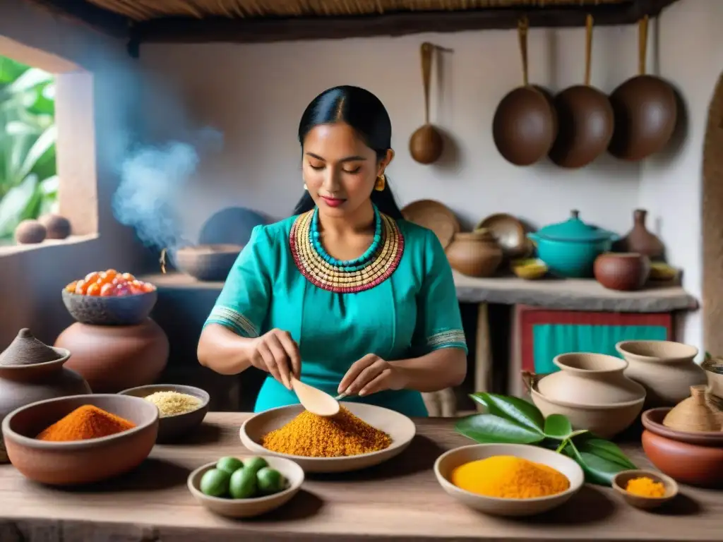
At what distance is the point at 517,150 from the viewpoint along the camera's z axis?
3.45m

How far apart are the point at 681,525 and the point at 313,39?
3.10 metres

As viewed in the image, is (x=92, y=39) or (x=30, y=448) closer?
(x=30, y=448)

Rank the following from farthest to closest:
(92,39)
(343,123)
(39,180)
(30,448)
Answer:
(39,180)
(92,39)
(343,123)
(30,448)

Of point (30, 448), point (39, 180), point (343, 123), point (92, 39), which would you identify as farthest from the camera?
point (39, 180)

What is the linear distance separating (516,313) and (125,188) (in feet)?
6.74

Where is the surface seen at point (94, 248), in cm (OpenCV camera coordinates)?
(-126, -11, 327)

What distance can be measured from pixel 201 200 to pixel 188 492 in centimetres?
274

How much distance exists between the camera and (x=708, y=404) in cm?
113

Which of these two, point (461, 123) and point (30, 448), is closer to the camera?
point (30, 448)

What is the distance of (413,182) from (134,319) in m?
1.63

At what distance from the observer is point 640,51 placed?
10.8 feet

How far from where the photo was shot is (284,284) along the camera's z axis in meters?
1.70

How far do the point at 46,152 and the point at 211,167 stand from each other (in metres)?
1.52

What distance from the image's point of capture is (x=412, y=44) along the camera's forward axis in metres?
3.54

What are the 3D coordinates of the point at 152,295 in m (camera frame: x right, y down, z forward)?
(-0.83, 0.10, 2.74)

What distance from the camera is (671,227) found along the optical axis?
3.25 metres

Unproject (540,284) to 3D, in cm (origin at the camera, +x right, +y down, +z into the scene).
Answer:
(82, 6, 318)

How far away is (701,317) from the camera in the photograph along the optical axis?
2.90 meters

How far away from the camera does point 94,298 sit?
2.57 m

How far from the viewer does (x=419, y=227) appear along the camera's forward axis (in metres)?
1.79

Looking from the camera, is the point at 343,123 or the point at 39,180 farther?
the point at 39,180

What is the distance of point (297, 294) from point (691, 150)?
7.12ft
